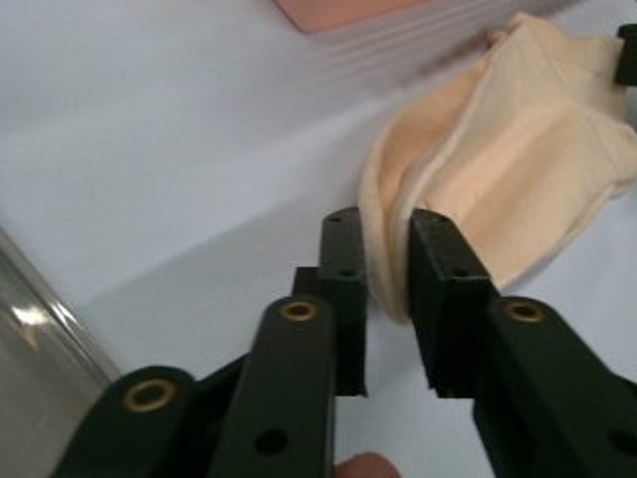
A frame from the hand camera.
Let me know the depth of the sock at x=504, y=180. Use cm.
15.9 cm
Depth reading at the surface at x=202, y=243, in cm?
11.0 cm
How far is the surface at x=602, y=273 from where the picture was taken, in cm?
17.0 cm
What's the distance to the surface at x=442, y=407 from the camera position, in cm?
11.7 cm
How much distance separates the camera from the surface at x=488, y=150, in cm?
16.0 cm
